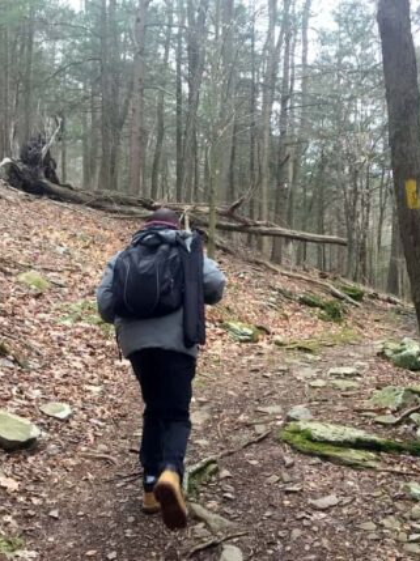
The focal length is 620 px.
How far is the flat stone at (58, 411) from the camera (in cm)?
542.2
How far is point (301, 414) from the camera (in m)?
5.68
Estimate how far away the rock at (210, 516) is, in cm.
390.5
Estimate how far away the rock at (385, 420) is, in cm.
551.6
